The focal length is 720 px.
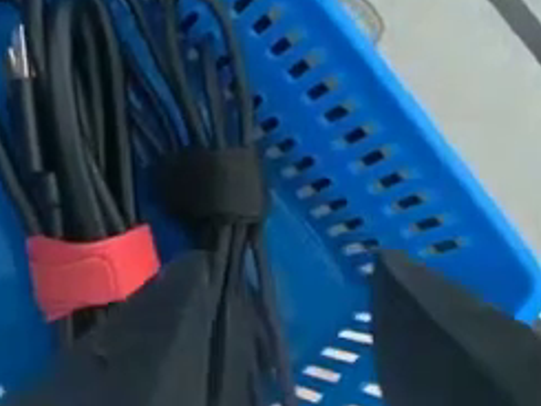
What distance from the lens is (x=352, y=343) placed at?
0.194 m

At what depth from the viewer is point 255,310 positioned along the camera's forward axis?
0.167 metres

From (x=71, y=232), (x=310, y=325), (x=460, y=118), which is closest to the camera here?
(x=71, y=232)

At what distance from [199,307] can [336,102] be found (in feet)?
0.313

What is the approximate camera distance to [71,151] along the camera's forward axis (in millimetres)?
151

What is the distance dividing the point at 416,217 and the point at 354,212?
19mm

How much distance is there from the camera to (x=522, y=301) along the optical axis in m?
0.167

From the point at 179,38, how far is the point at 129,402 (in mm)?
126

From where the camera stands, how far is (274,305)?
166 millimetres

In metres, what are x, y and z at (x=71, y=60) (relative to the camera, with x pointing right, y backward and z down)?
(-0.044, -0.154, -0.031)

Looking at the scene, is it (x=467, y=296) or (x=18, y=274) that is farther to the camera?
(x=18, y=274)

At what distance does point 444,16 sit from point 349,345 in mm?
1276

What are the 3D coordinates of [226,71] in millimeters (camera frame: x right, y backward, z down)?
(-11, -177, -33)

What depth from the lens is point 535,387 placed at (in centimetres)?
6.8

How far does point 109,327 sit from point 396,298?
38 mm

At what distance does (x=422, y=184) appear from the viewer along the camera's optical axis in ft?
0.559

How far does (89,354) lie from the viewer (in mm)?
70

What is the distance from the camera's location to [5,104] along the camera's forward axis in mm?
171

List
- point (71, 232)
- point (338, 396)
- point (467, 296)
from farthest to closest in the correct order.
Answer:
point (338, 396) > point (71, 232) > point (467, 296)

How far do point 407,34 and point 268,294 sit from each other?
1232 millimetres

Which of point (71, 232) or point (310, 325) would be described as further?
point (310, 325)

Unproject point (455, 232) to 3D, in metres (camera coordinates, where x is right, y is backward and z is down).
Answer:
(0.043, -0.173, 0.007)

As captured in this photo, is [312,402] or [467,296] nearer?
[467,296]
